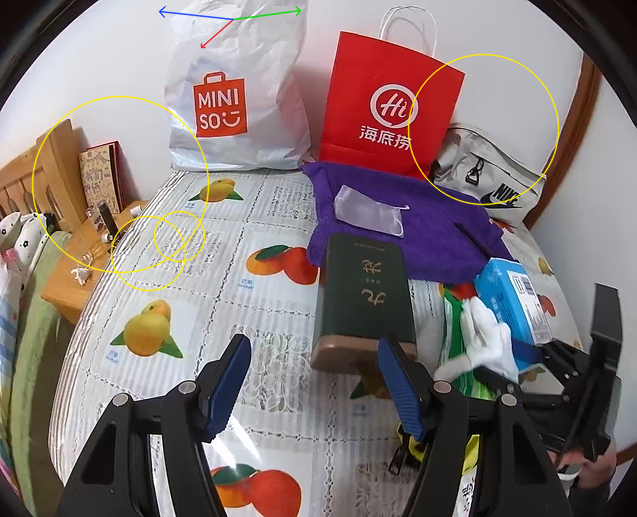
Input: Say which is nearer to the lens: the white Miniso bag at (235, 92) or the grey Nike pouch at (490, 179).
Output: The white Miniso bag
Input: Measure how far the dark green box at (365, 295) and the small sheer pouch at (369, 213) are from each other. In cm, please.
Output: 19.1 cm
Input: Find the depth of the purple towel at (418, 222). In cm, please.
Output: 37.2 cm
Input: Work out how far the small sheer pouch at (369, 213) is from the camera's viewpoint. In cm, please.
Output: 34.8 cm
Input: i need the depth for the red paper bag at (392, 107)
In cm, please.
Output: 33.2 cm
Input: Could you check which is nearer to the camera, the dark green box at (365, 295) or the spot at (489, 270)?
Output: The dark green box at (365, 295)
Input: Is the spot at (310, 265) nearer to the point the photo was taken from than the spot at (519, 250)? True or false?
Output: True
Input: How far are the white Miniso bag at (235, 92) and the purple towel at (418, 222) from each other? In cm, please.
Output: 34.6 cm
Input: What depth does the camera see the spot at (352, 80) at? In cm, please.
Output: 30.2 cm
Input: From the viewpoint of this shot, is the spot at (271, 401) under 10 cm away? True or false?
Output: False
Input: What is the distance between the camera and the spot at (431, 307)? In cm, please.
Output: 27.9 cm
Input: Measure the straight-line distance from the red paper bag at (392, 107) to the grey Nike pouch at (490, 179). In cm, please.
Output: 26.4 cm
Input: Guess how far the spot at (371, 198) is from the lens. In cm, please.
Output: 37.9 cm
